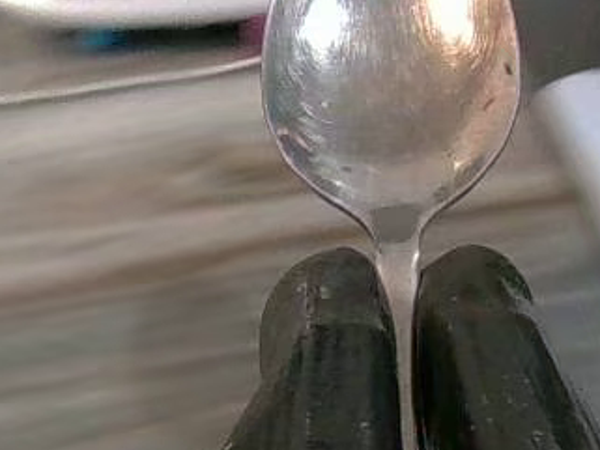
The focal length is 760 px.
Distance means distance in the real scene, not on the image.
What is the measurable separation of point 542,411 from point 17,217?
239 millimetres

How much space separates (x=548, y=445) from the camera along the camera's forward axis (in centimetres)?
6.0

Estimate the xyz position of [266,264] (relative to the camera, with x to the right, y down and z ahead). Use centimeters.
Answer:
(-1.0, 1.2, 23.1)

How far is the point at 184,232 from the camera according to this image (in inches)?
9.83

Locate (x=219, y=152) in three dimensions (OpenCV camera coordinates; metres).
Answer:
(-0.030, -0.028, 0.292)

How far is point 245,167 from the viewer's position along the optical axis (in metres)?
0.280

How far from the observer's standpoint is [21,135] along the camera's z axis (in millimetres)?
323

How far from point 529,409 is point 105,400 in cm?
15.0

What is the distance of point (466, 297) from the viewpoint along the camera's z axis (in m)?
0.081

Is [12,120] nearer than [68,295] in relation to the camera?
No

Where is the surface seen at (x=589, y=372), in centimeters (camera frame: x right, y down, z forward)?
(7.2, 3.7, 18.4)

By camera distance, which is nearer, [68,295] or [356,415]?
[356,415]

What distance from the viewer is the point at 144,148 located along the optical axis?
301mm

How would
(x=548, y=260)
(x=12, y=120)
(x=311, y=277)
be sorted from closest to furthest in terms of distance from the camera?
1. (x=311, y=277)
2. (x=548, y=260)
3. (x=12, y=120)

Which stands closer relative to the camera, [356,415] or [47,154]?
[356,415]

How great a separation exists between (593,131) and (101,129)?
197mm

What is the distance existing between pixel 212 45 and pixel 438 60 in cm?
27.4

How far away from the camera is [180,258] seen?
23.8 centimetres

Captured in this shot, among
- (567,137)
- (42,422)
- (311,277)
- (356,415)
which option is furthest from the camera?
(567,137)

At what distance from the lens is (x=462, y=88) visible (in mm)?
119

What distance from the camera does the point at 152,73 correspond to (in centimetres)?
35.8

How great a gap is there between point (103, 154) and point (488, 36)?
210 mm

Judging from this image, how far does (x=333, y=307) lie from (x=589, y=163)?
0.214 m
